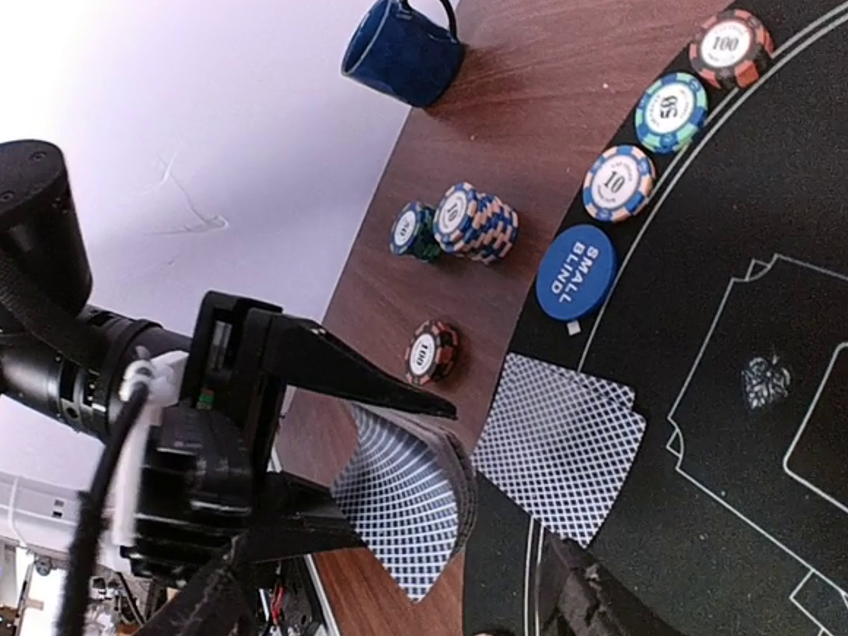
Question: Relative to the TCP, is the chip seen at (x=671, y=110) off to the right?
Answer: yes

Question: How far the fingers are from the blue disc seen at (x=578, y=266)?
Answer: ~17.5 centimetres

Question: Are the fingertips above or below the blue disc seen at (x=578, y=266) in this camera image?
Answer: below

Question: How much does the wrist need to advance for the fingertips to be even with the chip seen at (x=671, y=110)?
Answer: ~14.8 centimetres

